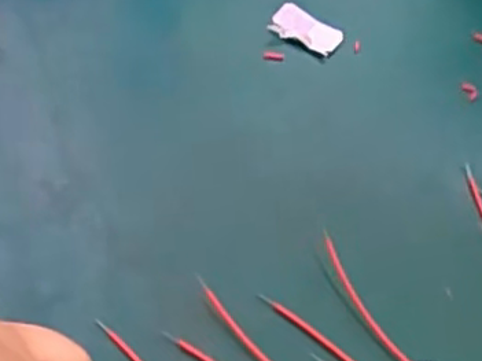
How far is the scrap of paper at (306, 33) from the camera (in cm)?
30.8
